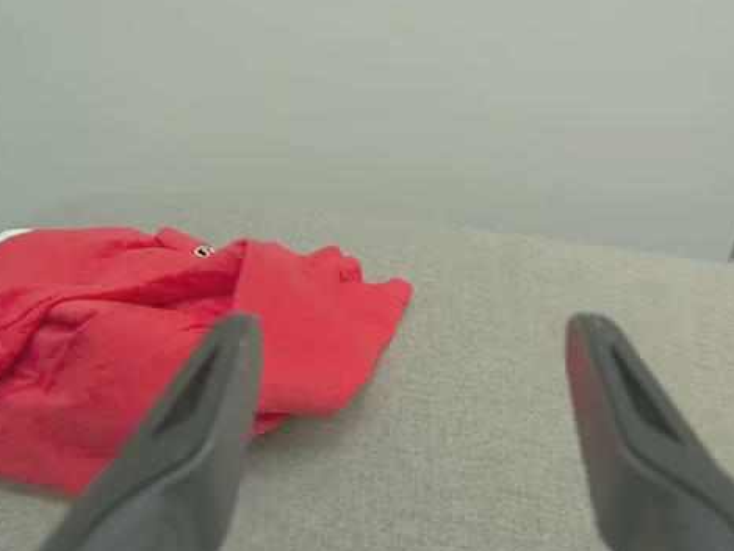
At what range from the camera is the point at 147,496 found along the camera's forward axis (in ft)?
0.246

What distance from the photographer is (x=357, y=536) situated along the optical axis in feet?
0.888

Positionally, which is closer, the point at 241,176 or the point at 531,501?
the point at 531,501

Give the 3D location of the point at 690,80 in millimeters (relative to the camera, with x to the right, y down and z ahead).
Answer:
(316, -190, 738)

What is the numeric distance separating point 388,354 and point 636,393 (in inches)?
10.93

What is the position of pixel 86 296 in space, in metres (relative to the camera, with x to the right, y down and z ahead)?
(-0.107, 0.008, 0.294)

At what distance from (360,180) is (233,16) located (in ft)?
0.679

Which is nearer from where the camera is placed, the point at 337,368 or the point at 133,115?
the point at 337,368

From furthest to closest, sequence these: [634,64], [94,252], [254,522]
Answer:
[634,64]
[94,252]
[254,522]

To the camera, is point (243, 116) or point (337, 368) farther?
point (243, 116)

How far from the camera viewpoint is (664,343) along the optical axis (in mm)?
392

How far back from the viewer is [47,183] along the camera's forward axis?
0.870 m

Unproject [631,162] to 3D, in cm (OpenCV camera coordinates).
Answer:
(27.3, -11.8, 78.2)

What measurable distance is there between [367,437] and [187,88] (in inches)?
22.87

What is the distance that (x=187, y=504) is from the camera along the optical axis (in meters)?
0.079

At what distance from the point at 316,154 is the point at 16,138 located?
0.333 meters

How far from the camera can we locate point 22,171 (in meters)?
0.866

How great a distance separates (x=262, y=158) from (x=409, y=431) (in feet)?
1.828

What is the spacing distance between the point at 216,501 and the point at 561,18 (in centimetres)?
72.4

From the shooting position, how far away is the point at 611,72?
2.438 feet

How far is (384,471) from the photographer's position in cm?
29.8

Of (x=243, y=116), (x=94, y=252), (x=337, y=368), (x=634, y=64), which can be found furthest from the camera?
(x=243, y=116)

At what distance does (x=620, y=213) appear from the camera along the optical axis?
31.86 inches
